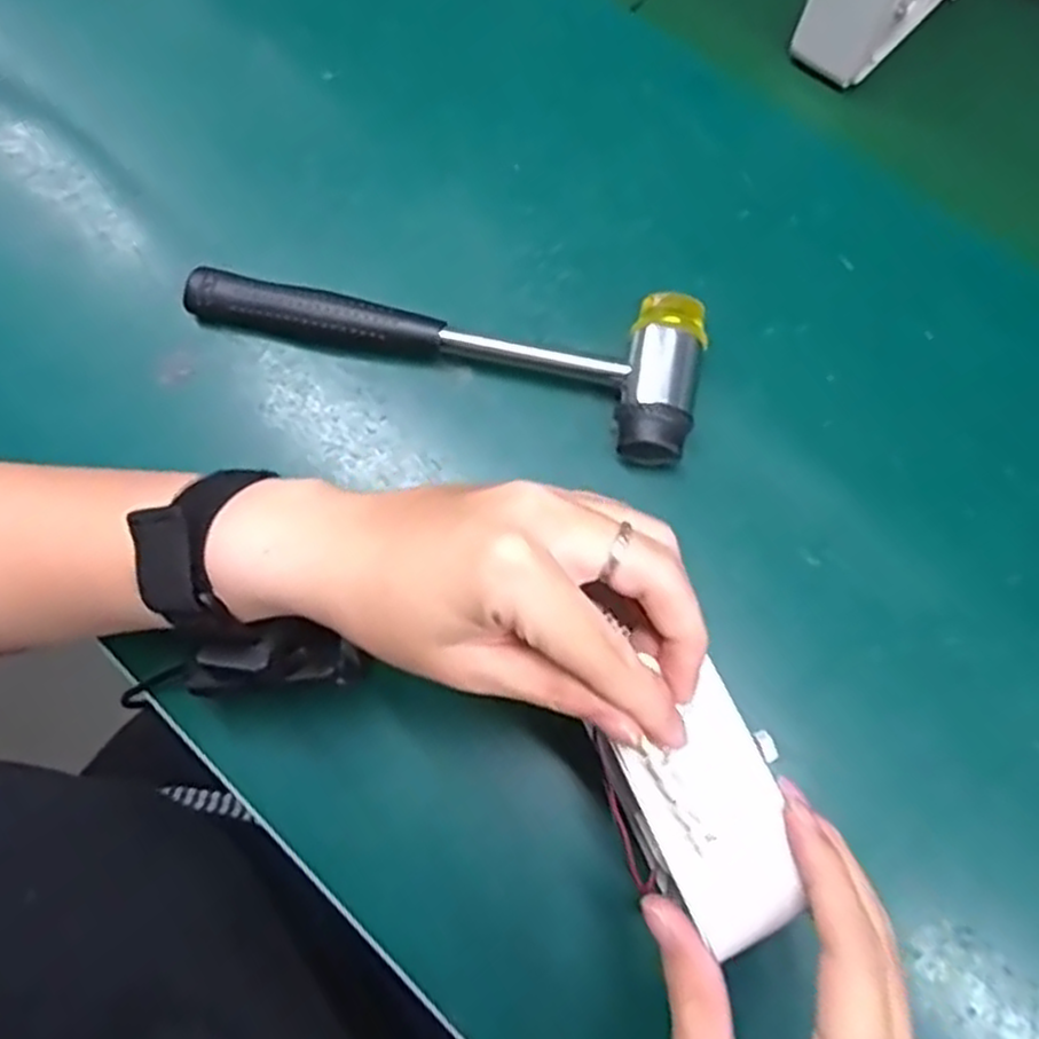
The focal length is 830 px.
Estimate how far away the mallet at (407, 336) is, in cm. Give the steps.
Opposite edges: (185, 309), (708, 336)
Actual span ≈ 25.6 cm
Apparent span = √((708 − 185)² + (336 − 309)²) = 524 px
Distance = focal length × actual span ÷ apparent span = 830 × 25.6 ÷ 524 = 40.5 cm
